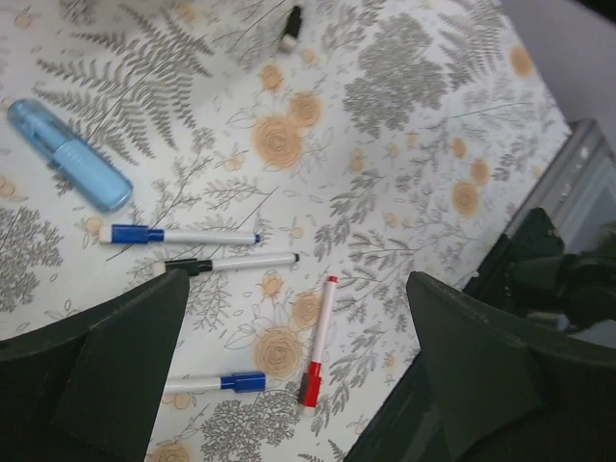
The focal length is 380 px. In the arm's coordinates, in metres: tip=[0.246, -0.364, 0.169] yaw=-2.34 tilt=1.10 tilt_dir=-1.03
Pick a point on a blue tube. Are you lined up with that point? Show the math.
Blue tube: pixel (69, 154)
Where the gripper would land if lowered vertically: (207, 285)
Error right in the picture: about -0.096 m
Error up in the picture: about 0.080 m
Picture right, in the arm's axes = (cos(yaw), sin(yaw)) = (cos(-2.34), sin(-2.34)) = (-0.696, -0.718)
Picture up, in the arm's axes = (-sin(yaw), cos(yaw)) = (0.718, -0.696)
Move = error right * picture right + error up * picture up = -0.096 * (-0.696, -0.718) + 0.080 * (0.718, -0.696) = (0.124, 0.013) m
New position = tip + move = (0.246, -0.364) + (0.124, 0.013) = (0.370, -0.351) m
Length of the move = sqrt(0.124^2 + 0.013^2) = 0.125 m
Lined up (within 0.02 m)? 0.125 >= 0.02, so no
